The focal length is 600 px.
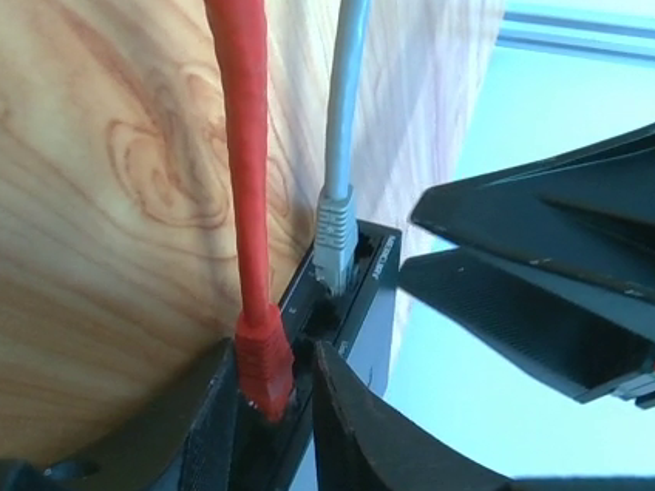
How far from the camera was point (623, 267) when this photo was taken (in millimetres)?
170

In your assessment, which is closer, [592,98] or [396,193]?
[396,193]

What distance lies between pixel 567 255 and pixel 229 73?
0.118 metres

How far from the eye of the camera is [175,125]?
0.102 m

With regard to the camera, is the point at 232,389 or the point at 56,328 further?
the point at 232,389

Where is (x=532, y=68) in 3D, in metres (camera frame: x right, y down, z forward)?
(0.191, -0.165, 0.591)

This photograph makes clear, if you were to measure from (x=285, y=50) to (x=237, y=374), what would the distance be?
0.249ft

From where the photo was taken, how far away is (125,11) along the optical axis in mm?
83

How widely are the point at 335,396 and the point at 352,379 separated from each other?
1.1 centimetres

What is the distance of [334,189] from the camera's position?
155 mm

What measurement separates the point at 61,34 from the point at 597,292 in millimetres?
143

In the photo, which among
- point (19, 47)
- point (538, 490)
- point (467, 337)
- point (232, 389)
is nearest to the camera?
point (538, 490)

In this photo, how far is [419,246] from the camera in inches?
17.04

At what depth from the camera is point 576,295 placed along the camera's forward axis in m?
0.170

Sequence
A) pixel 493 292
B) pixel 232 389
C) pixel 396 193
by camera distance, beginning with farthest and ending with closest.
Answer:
pixel 396 193
pixel 493 292
pixel 232 389

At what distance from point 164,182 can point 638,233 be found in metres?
0.132

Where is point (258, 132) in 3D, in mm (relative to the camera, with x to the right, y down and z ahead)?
(-12, -19, 101)

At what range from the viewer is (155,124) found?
0.316 feet

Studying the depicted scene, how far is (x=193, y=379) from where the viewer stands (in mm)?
111

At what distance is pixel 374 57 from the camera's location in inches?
8.20

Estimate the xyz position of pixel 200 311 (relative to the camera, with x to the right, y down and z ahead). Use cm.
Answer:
(-2.8, 1.4, 12.9)

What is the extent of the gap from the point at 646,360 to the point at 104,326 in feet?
0.538
